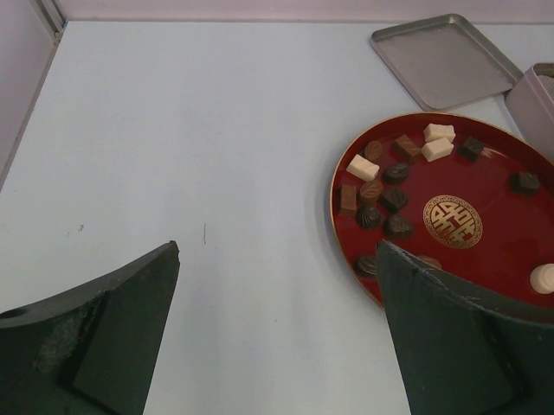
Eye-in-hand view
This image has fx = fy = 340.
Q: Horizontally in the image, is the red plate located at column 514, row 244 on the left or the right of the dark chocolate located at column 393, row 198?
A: right
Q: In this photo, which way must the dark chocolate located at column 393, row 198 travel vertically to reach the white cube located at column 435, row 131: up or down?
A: up
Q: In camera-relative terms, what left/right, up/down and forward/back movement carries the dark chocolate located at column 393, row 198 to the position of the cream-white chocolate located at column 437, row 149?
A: 6.9 cm right, 6.5 cm up, 3.5 cm forward
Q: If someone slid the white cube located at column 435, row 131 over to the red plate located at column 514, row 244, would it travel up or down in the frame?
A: down
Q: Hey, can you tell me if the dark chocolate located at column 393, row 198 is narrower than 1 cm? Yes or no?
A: no
